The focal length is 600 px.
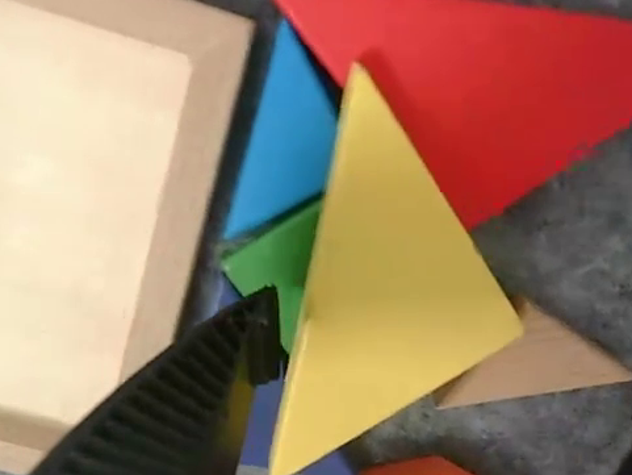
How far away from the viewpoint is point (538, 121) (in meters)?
0.121

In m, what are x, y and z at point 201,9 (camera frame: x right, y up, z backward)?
(-0.022, 0.043, -0.111)

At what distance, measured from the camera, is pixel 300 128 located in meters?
0.120

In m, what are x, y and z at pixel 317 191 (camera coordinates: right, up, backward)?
(0.000, 0.010, -0.128)

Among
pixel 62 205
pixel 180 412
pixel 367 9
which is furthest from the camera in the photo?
pixel 62 205

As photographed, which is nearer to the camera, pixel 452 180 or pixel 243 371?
pixel 243 371

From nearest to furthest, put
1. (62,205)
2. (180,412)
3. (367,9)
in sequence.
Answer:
(180,412), (367,9), (62,205)

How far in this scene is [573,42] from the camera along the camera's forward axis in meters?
0.114

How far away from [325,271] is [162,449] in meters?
0.053

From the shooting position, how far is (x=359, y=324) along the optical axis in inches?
5.14

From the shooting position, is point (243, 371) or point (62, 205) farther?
point (62, 205)

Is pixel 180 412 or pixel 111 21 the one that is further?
pixel 111 21

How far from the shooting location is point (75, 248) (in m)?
0.137

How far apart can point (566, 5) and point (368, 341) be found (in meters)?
0.079

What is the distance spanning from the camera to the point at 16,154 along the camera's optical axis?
0.129 m

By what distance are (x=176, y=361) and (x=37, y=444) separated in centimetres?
7.6

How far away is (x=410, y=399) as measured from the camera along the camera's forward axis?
0.136 m

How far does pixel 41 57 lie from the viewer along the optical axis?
0.121m

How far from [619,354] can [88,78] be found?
5.32 inches

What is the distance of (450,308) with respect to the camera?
13.0 cm

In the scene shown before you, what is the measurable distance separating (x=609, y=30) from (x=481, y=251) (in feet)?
0.174

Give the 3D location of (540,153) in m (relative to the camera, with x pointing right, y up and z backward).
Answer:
(0.046, 0.017, -0.123)

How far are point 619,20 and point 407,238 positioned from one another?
0.190ft
